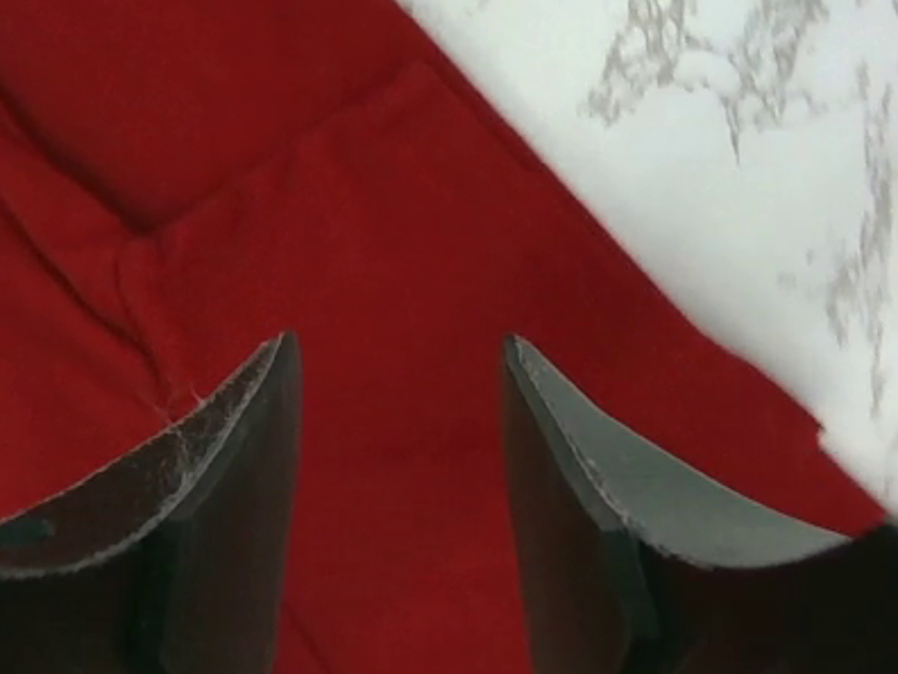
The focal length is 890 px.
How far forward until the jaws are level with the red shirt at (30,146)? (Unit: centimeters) around 10.4 cm
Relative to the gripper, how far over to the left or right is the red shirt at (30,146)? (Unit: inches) left by 4.2 in
